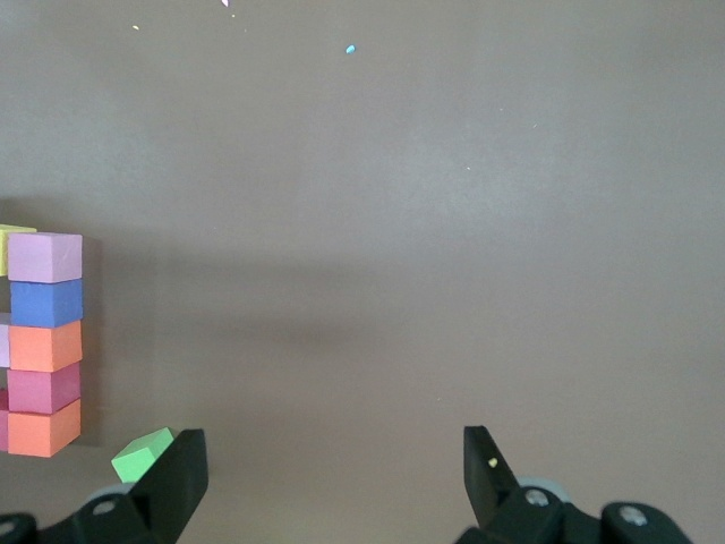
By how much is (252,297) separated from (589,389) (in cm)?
49.9

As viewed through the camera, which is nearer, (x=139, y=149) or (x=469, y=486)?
(x=469, y=486)

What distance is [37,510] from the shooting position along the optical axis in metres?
0.681

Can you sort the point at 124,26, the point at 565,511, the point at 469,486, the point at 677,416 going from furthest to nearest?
the point at 677,416
the point at 124,26
the point at 469,486
the point at 565,511

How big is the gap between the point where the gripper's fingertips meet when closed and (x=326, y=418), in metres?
0.505

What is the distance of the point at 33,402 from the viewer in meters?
0.592

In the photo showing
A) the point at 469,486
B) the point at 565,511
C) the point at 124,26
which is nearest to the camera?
the point at 565,511

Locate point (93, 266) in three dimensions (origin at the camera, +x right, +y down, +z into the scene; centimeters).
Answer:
(-39.2, -1.0, 62.8)

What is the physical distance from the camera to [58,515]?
2.233 feet

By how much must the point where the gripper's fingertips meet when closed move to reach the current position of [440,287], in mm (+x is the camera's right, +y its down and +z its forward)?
(115, -41, 448)

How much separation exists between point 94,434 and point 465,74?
0.749m

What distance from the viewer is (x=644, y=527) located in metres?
0.092

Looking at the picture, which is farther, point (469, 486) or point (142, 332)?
point (142, 332)

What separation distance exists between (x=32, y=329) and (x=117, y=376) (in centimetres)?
13.0

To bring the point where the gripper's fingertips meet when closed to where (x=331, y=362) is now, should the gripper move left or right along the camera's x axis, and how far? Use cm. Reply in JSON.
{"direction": "left", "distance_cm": 3.8}

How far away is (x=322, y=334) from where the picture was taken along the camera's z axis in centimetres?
62.7

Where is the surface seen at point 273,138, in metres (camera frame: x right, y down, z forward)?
(-0.124, -0.183, 0.594)

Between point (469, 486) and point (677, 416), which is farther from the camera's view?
point (677, 416)

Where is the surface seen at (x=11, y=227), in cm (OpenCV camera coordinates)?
(-49.5, -6.5, 60.8)

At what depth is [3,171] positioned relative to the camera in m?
0.615

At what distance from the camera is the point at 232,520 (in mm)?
671

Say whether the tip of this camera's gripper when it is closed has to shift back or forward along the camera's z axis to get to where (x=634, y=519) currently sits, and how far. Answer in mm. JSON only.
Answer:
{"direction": "back", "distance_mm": 70}

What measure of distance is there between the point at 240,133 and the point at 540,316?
0.485m

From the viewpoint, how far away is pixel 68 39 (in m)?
0.588

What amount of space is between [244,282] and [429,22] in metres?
0.429

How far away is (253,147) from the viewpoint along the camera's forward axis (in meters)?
0.597

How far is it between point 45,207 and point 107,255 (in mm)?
109
